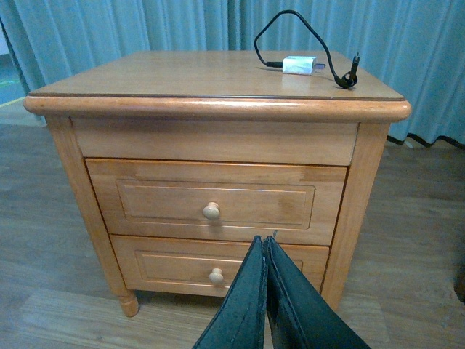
Operator: Okay, and how long is the top drawer near (317, 143)? Roughly is fine. Tell me briefly.
Robot: About 37 cm.
Operator: Depth of the knob near (212, 209) from the viewer? Roughly is fine. Tell me briefly.
Robot: 41 cm.
Operator: Report the depth value at the top drawer near (317, 143). Roughly is fine. Tell me briefly.
Robot: About 36 cm.
